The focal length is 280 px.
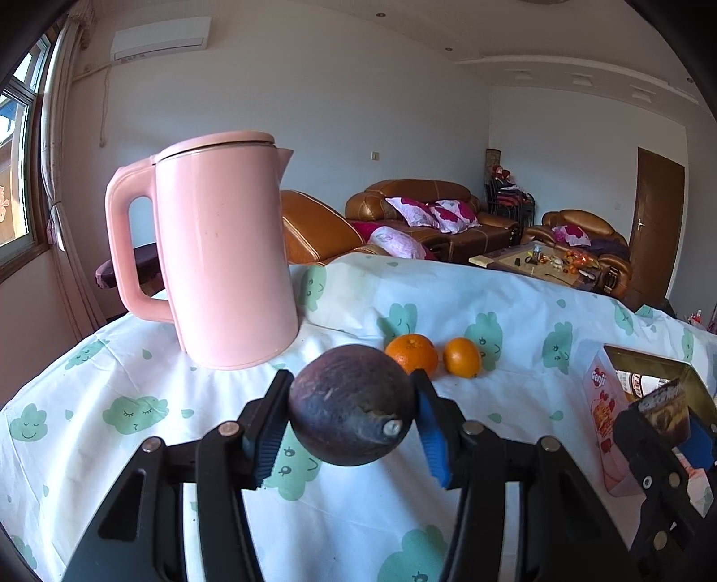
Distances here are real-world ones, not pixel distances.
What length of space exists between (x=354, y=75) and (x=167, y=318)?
115.50 inches

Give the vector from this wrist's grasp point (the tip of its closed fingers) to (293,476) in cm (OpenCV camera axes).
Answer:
(-3.5, 7.2, 1.6)

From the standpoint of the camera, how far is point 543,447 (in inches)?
2.36

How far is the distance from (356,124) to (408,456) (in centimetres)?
284.9

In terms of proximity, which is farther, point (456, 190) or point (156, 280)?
point (456, 190)

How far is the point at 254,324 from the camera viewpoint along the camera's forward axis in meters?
0.247

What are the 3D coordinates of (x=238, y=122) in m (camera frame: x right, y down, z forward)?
(-0.886, -1.461, 1.686)

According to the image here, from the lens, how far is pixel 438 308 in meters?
0.284

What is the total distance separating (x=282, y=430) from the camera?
9.5 centimetres

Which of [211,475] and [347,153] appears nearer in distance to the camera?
[211,475]

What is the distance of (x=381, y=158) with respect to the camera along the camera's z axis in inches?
103.21

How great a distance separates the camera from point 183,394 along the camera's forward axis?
20.9cm

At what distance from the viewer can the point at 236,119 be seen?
5.463 ft

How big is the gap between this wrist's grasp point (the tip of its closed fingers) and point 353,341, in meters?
0.145

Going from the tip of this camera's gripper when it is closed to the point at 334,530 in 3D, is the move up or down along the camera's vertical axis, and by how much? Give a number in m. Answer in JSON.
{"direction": "down", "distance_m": 0.091}

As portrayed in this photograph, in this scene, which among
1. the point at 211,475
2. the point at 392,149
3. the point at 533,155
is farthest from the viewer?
the point at 533,155

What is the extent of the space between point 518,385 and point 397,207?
7.728ft

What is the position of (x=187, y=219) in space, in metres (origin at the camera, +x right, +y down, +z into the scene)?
(-0.132, -0.071, 0.188)

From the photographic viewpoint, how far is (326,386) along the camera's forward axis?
0.298 feet

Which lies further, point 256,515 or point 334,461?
point 256,515

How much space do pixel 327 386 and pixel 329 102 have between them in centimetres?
274.5

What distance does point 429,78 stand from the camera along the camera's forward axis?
2498 millimetres

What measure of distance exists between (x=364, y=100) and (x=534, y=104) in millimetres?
3004

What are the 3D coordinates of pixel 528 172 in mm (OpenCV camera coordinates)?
(2822, -2119, 3283)

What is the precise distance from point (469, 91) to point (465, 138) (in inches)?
34.95

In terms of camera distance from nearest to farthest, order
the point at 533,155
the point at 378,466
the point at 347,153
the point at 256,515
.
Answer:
the point at 256,515
the point at 378,466
the point at 347,153
the point at 533,155

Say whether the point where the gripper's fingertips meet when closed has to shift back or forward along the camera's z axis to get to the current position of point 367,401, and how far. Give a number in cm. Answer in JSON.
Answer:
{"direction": "back", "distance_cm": 4.6}
